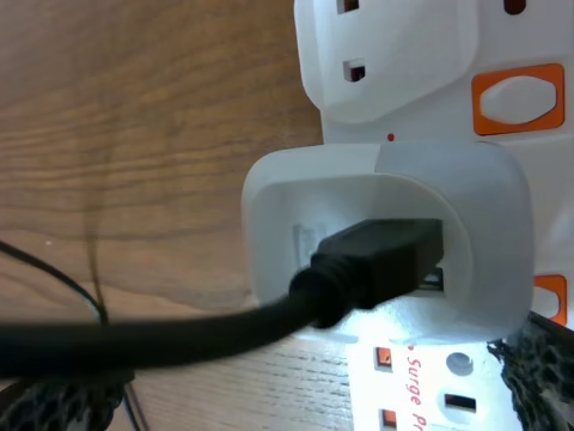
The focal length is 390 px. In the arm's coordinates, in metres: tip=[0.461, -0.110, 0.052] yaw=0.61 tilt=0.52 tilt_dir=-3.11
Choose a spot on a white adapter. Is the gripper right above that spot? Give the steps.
White adapter: at (323, 187)
Where the gripper would land: (364, 281)
Gap right in the image: about 0.006 m, ignoring height (the point only appears left of the landing spot because of the viewpoint)
Gap up in the image: about 0.041 m
Image right, in the arm's axes = (cos(yaw), sin(yaw)) = (cos(0.61), sin(0.61)) = (0.820, 0.573)
Image up, in the arm's axes = (-sin(yaw), cos(yaw)) = (-0.573, 0.820)
Move = gap right * image right + gap up * image up = 0.006 * (0.820, 0.573) + 0.041 * (-0.573, 0.820) = (-0.019, 0.037) m
New position = tip + move = (0.461, -0.110) + (-0.019, 0.037) = (0.442, -0.073) m
Distance to move = sqrt((-0.019)^2 + 0.037^2) = 0.042 m
Lined up (within 0.02 m)? 0.042 >= 0.02, so no
